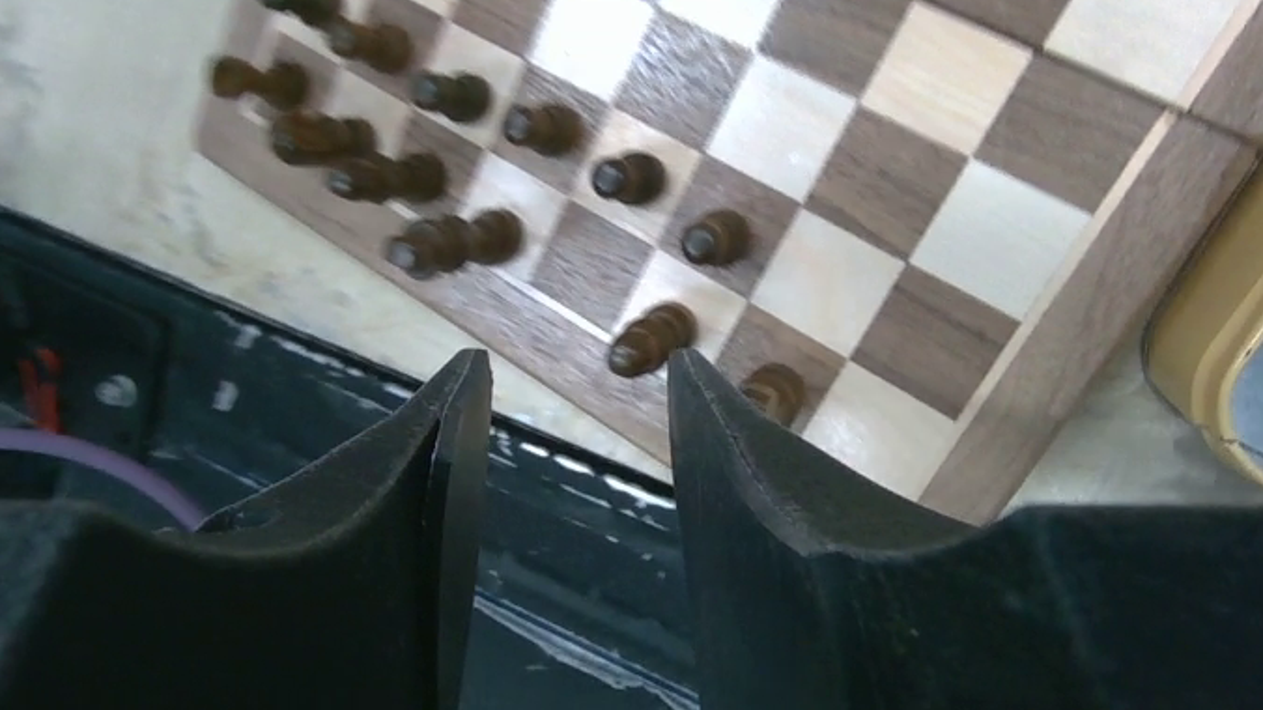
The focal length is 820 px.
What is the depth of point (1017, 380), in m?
0.20
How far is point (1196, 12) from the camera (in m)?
0.18
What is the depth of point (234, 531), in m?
0.07
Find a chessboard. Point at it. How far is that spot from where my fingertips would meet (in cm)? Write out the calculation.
Where the fingertips would meet: pixel (578, 367), depth ~ 15.0 cm
Chessboard: pixel (894, 27), depth ~ 20.3 cm
Forward = object depth - fingertip depth = 20.3 - 15.0 = 5.3 cm
Right of the fingertips ~ 7.9 cm
Down from the fingertips ~ -8.0 cm
Straight-line distance = sqrt(forward**2 + right**2 + down**2) = sqrt(5.3**2 + 7.9**2 + (-8.0)**2) = 12.4 cm
